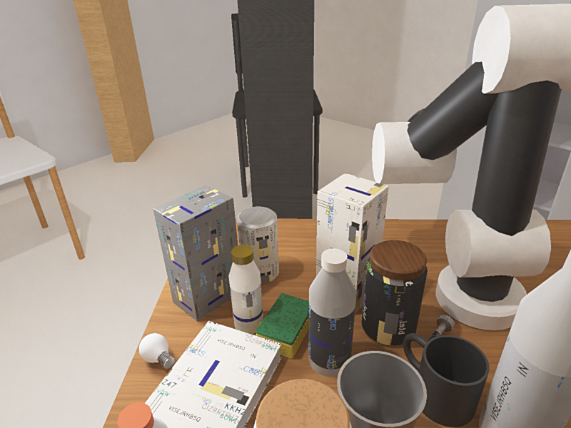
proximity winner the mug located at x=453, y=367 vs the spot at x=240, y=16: the mug located at x=453, y=367
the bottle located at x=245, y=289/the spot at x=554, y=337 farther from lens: the bottle located at x=245, y=289
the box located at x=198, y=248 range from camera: 24.0 inches
